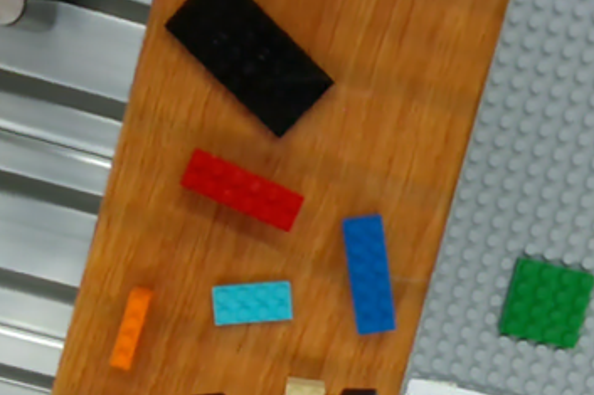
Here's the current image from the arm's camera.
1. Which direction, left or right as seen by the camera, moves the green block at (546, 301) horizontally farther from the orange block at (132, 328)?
right
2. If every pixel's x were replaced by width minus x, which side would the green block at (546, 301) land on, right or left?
left
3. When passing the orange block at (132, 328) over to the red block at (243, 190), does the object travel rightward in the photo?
yes
